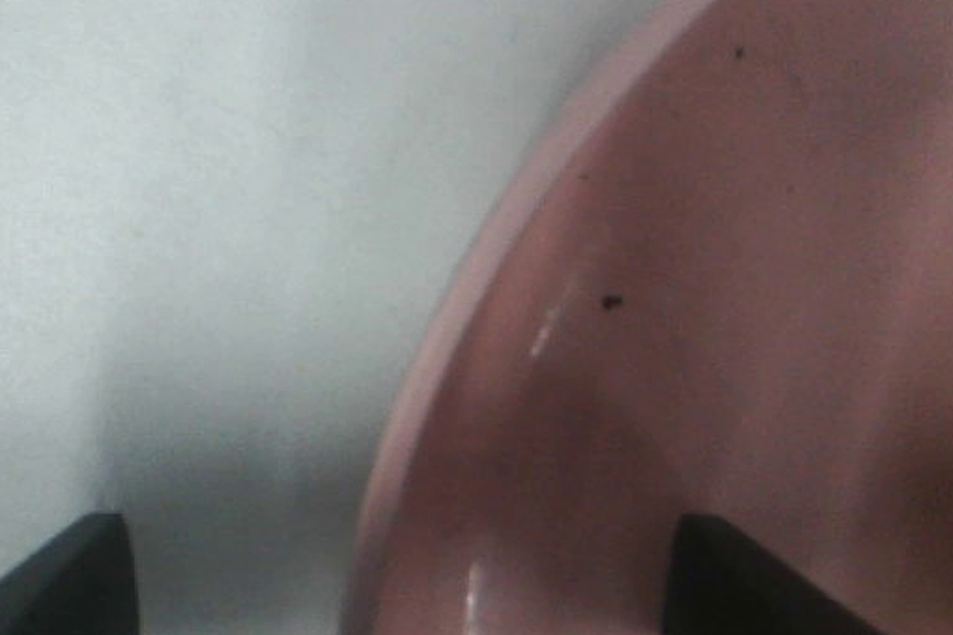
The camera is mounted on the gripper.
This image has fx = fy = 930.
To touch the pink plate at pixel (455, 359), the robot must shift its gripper 0 in right, 1 in up and 0 in forward.
